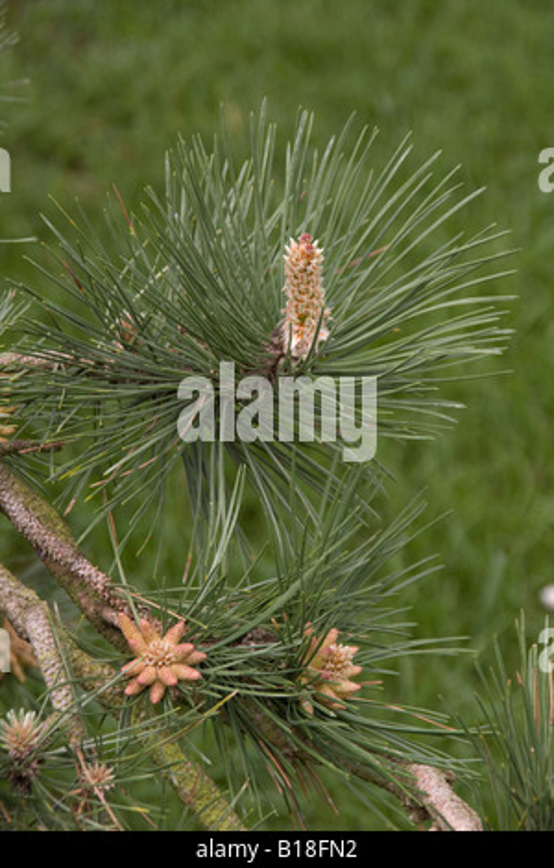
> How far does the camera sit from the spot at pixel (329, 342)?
835 mm
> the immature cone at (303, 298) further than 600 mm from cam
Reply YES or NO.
YES
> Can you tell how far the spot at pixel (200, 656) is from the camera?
744 mm
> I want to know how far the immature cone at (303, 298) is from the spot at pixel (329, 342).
47 mm
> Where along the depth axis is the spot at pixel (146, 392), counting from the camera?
834 mm
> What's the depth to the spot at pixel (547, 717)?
734 mm
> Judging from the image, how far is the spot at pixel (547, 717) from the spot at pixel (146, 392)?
270 mm
